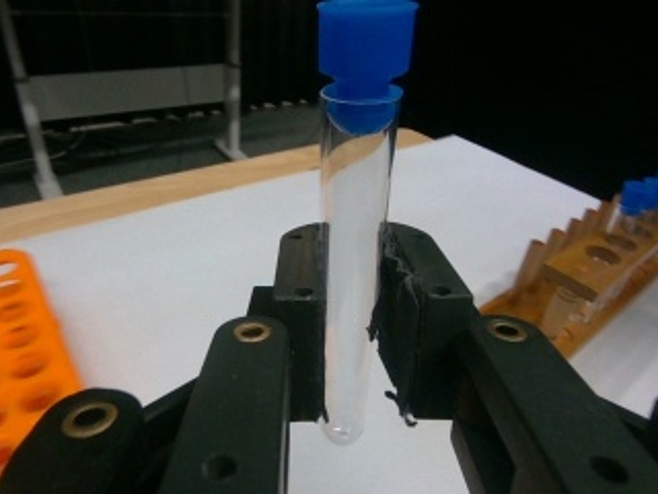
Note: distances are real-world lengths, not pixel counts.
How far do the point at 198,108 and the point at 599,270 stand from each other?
228.8 centimetres

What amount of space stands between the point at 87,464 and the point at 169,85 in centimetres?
193.2

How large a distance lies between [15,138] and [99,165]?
0.391 m

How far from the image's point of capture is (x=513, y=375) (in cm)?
6.2

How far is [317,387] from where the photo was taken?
3.28 inches

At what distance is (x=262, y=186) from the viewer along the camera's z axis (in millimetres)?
499

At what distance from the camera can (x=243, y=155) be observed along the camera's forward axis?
1970 mm

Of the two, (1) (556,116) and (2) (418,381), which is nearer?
(2) (418,381)

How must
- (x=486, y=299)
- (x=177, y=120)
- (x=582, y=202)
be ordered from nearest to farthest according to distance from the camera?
1. (x=486, y=299)
2. (x=582, y=202)
3. (x=177, y=120)

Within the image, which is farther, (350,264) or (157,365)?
(157,365)

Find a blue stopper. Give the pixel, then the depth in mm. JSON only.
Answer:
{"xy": [364, 46], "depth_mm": 60}

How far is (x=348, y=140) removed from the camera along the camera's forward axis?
69mm

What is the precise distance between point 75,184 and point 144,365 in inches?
64.36

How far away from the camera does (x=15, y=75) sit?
1.344 m

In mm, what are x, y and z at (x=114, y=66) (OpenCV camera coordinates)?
(-874, -732, 1773)

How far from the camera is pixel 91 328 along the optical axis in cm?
29.9

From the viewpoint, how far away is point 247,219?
0.439 meters

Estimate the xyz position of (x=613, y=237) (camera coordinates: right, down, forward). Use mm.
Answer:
(201, -7, 322)
